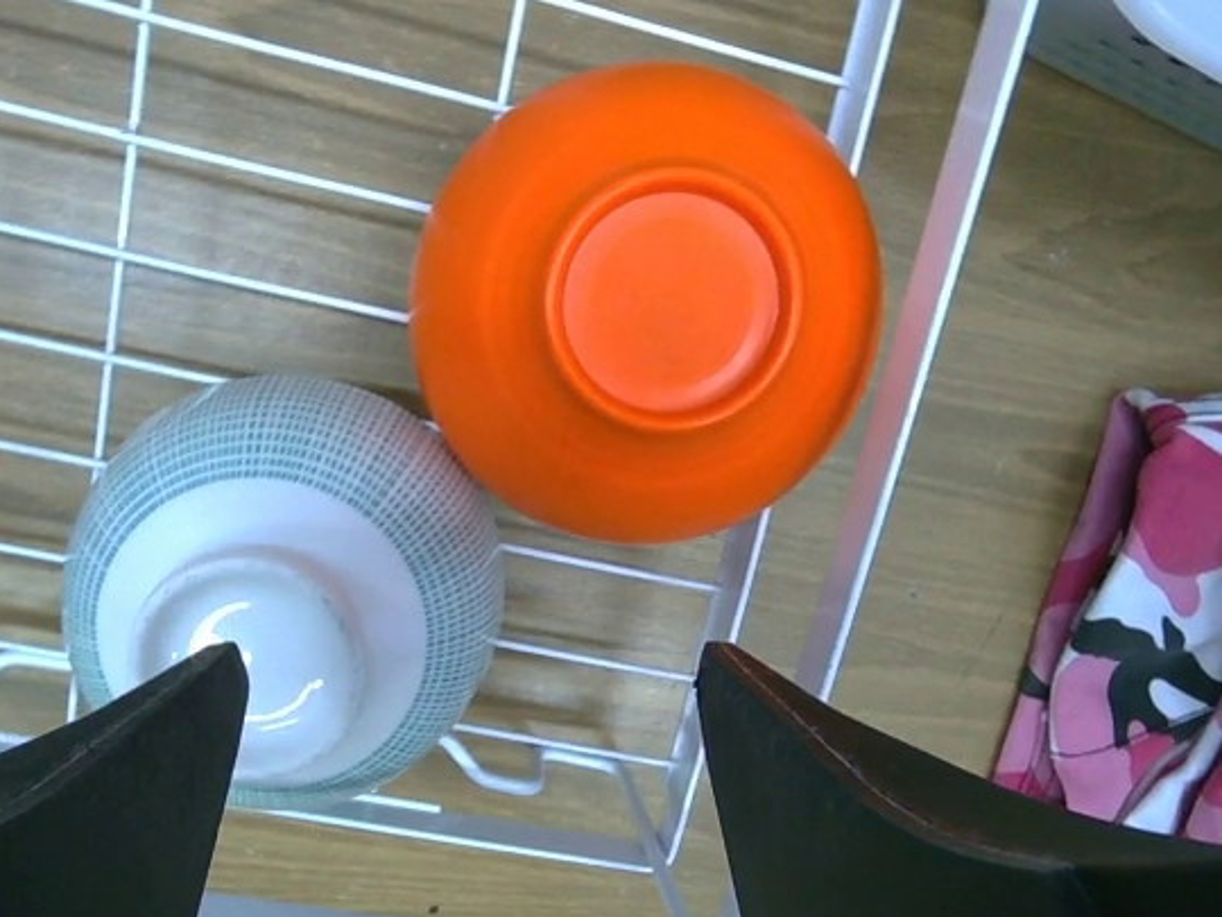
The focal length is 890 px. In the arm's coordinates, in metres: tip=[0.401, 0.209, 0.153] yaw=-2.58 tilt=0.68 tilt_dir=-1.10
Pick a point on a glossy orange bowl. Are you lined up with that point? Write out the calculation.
Glossy orange bowl: at (646, 277)
Where the gripper would land, going straight down: (458, 584)
Offset right in the image ≈ 0.036 m
Offset up in the image ≈ 0.065 m
Image right, in the arm's axes = (cos(yaw), sin(yaw)) = (cos(-2.58), sin(-2.58)) = (-0.846, -0.533)
Image up, in the arm's axes = (-sin(yaw), cos(yaw)) = (0.533, -0.846)
Move = offset right · image right + offset up · image up = 0.036 · (-0.846, -0.533) + 0.065 · (0.533, -0.846) = (0.004, -0.074) m
Target = tip + move = (0.401, 0.209) + (0.004, -0.074) = (0.405, 0.135) m
Length of the move = √(0.004² + (-0.074)²) = 0.074 m
Lined up (within 0.02 m)? 0.074 ≥ 0.02, so no
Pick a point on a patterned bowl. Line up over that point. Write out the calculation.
Patterned bowl: at (284, 519)
Where the gripper would land, going straight down: (458, 584)
Offset right in the image ≈ -0.037 m
Offset up in the image ≈ 0.018 m
Image right, in the arm's axes = (cos(yaw), sin(yaw)) = (cos(-2.58), sin(-2.58)) = (-0.846, -0.533)
Image up, in the arm's axes = (-sin(yaw), cos(yaw)) = (0.533, -0.846)
Move = offset right · image right + offset up · image up = -0.037 · (-0.846, -0.533) + 0.018 · (0.533, -0.846) = (0.041, 0.004) m
Target = tip + move = (0.401, 0.209) + (0.041, 0.004) = (0.442, 0.213) m
Length of the move = √(0.041² + 0.004²) = 0.041 m
Lined up to begin with (within 0.02 m)? 0.041 ≥ 0.02, so no
